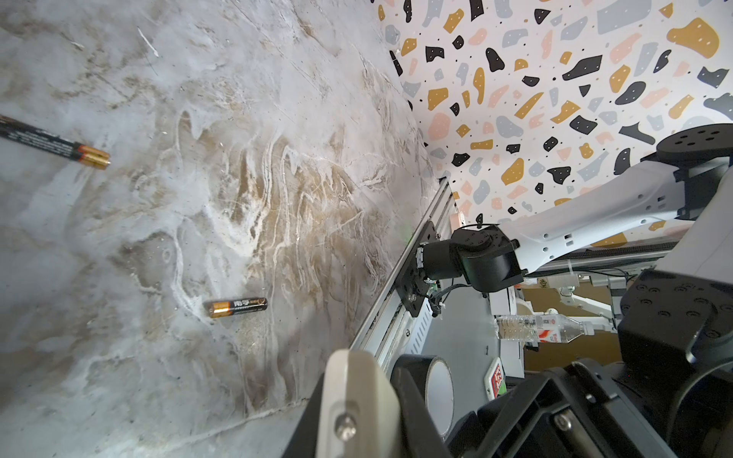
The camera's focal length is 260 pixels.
**Depth reading at the spot at pixel (354, 145)? Give it in millimeters. Answer in a sentence.**
The z-distance from the camera to the spot at pixel (354, 145) is 378 mm.

**Compare the spot at pixel (330, 257) with the spot at pixel (131, 341): which one is closer to the camera? Answer in a sentence.**
In the comparison between the spot at pixel (330, 257) and the spot at pixel (131, 341), the closer to the camera is the spot at pixel (131, 341).

**Find the distance between the spot at pixel (242, 427) and the camera. Give it in millimeters. Answer in a sentence.**
The distance between the camera and the spot at pixel (242, 427) comes out to 193 mm.

**The spot at pixel (530, 76) is how far from the camera? Give it in millimeters. Answer in a sentence.**
The distance from the camera to the spot at pixel (530, 76) is 531 mm.

**Tell me how far into the scene the spot at pixel (341, 76) sits, measured from the camera. Give it in millimeters. Answer in a sentence.**
The distance from the camera to the spot at pixel (341, 76) is 386 mm.

